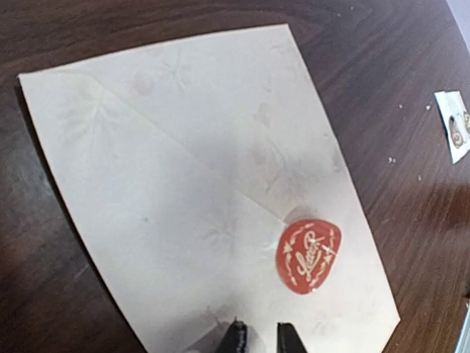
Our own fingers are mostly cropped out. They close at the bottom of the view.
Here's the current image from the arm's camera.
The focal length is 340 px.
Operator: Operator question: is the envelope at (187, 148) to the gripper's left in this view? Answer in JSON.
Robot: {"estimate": true}
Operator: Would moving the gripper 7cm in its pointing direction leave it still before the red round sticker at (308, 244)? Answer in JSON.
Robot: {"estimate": false}
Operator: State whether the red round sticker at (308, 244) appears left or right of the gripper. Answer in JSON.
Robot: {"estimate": "right"}
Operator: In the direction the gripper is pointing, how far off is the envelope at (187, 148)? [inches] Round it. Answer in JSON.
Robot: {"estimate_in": 1}
